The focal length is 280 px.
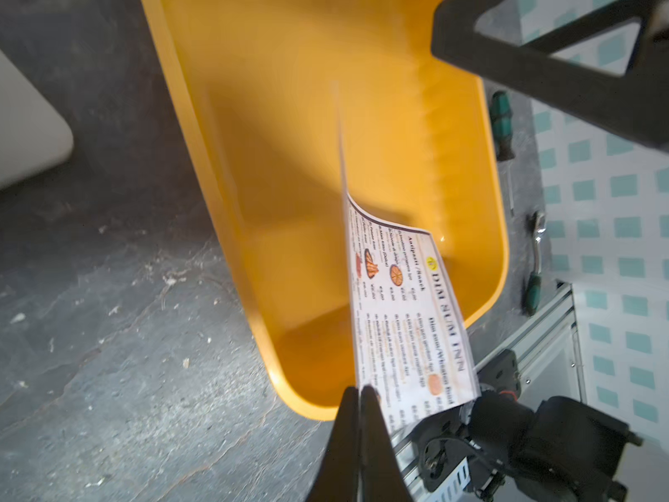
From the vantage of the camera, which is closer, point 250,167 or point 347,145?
point 250,167

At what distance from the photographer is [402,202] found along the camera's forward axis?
292 mm

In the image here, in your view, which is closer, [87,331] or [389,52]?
[87,331]

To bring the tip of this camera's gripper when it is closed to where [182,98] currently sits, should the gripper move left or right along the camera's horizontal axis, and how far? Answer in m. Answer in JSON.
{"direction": "left", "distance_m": 0.079}

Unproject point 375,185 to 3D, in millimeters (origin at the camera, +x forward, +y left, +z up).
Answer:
(275, -42, 61)

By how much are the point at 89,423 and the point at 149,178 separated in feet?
0.48

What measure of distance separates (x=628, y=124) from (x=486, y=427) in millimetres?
337

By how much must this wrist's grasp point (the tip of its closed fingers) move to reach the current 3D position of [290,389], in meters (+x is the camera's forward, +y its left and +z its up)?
(0.068, 0.032, -0.026)

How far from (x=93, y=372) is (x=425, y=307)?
21.6 cm

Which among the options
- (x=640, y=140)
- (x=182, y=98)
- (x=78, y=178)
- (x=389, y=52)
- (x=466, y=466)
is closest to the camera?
(x=640, y=140)

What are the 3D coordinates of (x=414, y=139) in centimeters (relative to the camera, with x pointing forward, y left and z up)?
(29.9, -8.9, 11.5)

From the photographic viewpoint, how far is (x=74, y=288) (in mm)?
182

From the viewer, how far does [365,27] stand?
0.27 metres

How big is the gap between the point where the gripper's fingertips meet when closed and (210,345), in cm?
15.6

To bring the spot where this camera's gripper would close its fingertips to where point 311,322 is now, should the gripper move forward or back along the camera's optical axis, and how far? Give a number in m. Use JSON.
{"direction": "forward", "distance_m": 0.151}

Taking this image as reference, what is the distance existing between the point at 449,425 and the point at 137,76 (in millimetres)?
420

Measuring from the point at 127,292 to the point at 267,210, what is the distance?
0.342ft

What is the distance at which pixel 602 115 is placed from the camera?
0.235ft

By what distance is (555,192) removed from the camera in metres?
0.47

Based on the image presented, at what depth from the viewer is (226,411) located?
22.2cm

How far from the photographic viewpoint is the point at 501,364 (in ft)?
1.22

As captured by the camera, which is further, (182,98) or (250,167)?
(250,167)

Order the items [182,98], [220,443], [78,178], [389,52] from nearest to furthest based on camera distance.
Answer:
[182,98] < [78,178] < [220,443] < [389,52]

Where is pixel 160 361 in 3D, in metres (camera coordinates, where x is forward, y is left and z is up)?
(0.203, 0.117, -0.070)

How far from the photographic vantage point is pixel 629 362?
448 mm

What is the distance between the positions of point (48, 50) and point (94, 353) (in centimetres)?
17.0

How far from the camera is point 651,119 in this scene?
64mm
